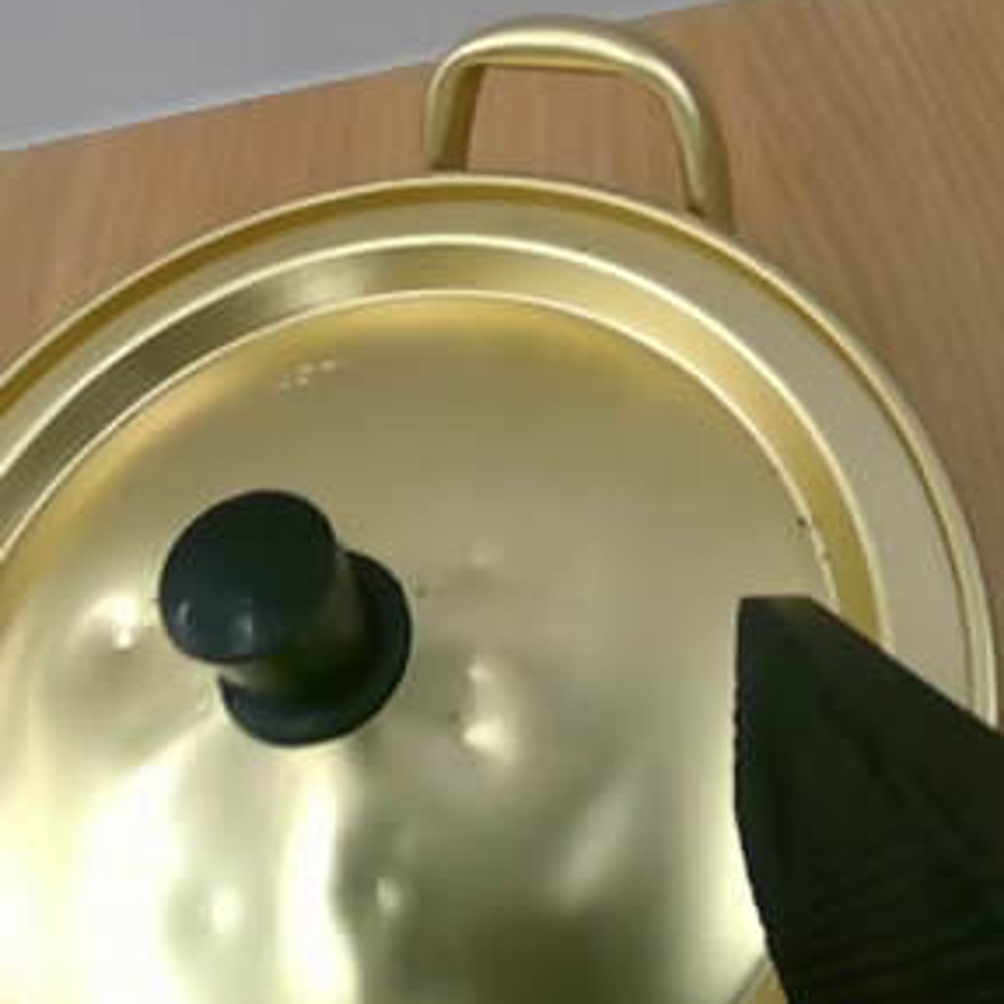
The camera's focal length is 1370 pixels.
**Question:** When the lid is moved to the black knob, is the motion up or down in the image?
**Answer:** Up.

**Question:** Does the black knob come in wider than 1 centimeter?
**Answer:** Yes.

